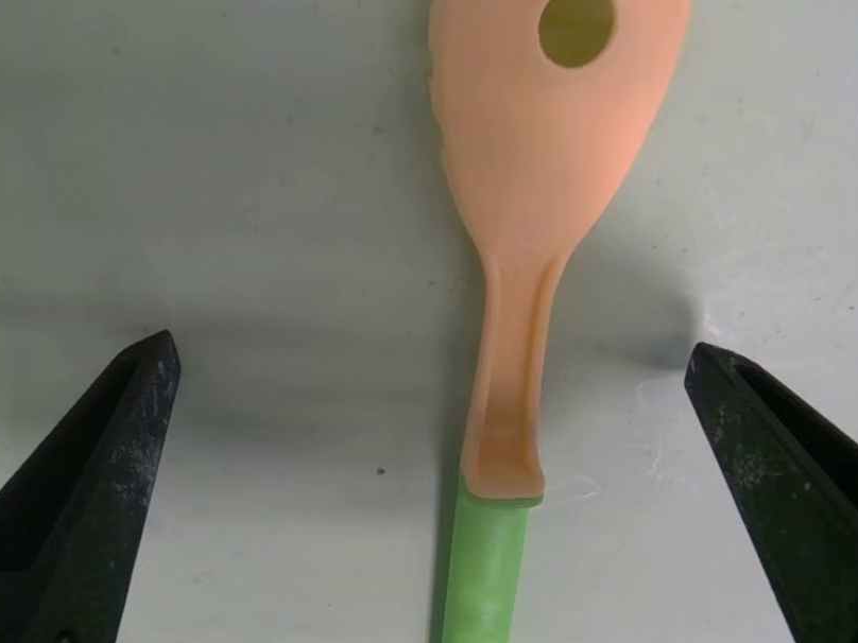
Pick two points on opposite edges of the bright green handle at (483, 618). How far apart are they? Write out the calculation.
Real span ≈ 1.4 cm
Edges: (445, 611), (510, 624)
Span in pixels = √((510 − 445)² + (624 − 611)²) = 66 px
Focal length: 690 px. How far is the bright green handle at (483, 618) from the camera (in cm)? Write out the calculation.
Distance from the camera = focal length × real span ÷ span in pixels = 690 × 1.4 ÷ 66 = 14.6 cm
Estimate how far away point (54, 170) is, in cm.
11.3
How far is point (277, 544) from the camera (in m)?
0.14
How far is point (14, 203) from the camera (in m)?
0.11
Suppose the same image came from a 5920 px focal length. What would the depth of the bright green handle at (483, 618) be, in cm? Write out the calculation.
Distance from the camera = focal length × real span ÷ span in pixels = 5920 × 1.4 ÷ 66 = 125.6 cm
